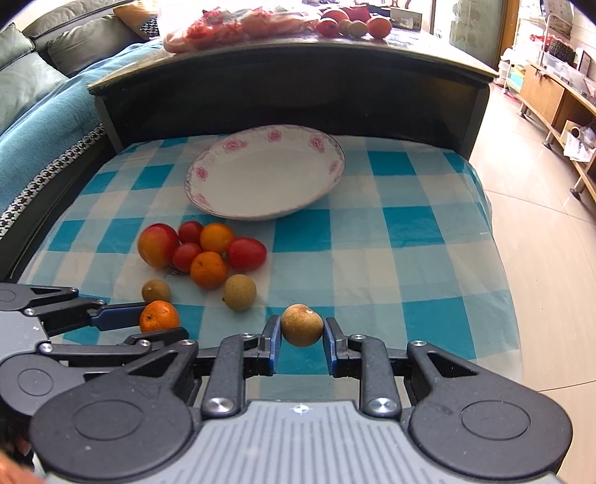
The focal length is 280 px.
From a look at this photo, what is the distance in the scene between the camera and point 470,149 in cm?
32.5

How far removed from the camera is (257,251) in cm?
23.5

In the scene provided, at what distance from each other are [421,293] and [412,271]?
0.022 meters

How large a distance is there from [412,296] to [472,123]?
0.274 m

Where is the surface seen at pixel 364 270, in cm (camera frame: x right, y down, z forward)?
(5.5, 1.0, 23.6)

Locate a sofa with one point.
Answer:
(37, 112)

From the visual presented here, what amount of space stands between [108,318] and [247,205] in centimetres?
18.2

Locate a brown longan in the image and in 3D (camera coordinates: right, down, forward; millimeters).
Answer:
(302, 325), at (1, 31, 129)

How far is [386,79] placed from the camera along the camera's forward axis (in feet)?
0.933

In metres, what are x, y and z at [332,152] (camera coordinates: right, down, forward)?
(0.037, -0.124, 0.304)

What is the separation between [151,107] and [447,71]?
17.48 inches

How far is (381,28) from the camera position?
0.264 meters

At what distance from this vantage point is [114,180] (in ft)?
1.167

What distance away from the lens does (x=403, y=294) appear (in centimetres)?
21.7

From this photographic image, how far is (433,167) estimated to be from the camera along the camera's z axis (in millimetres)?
315

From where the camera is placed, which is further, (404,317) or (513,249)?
(513,249)

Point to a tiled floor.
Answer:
(540, 242)

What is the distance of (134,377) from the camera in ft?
0.197

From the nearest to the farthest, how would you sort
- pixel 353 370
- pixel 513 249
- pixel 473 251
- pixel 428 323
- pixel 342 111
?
pixel 353 370 → pixel 428 323 → pixel 473 251 → pixel 342 111 → pixel 513 249
